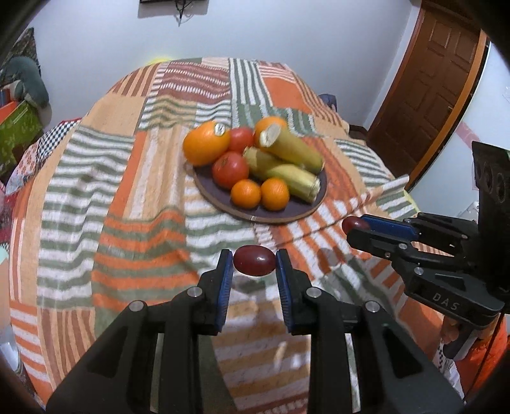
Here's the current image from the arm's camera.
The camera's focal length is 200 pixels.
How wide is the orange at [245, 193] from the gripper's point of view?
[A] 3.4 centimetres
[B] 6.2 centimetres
A
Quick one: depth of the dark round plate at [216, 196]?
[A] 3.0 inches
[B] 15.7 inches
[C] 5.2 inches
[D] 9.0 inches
D
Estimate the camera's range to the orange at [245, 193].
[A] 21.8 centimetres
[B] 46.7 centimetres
A
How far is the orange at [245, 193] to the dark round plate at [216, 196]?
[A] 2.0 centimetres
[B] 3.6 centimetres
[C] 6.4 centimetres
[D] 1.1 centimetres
B
